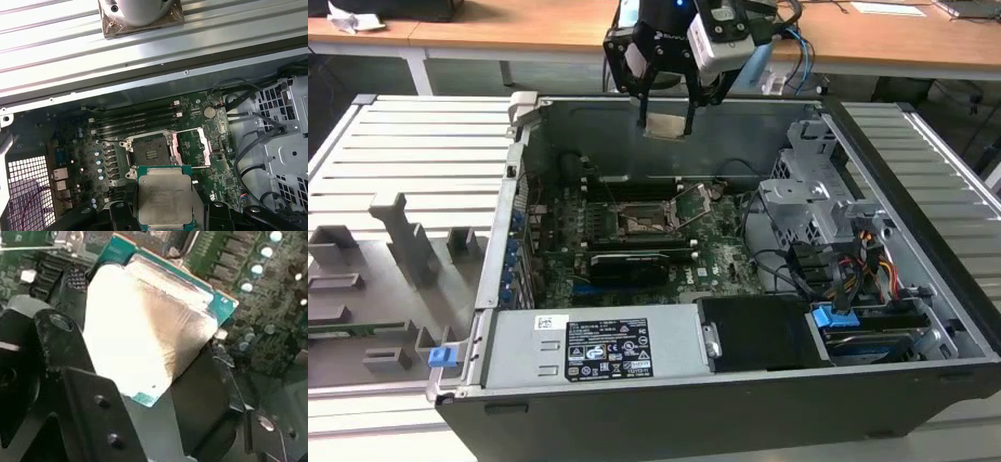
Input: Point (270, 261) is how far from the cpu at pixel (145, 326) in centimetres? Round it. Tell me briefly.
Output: Estimated: 22 centimeters.
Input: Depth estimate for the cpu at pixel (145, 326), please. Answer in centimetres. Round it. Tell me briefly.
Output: 14 centimeters or so.
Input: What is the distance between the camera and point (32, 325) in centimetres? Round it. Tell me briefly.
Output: 11 centimeters.
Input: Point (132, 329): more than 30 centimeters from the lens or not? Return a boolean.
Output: false
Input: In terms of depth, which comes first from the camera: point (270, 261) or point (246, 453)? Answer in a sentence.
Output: Pretty sure it's point (246, 453).
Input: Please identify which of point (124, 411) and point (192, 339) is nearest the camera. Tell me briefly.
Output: point (124, 411)
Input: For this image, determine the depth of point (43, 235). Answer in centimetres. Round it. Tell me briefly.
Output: Estimated at 31 centimeters.
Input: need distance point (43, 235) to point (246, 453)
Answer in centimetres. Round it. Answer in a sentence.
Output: I get 25 centimeters.
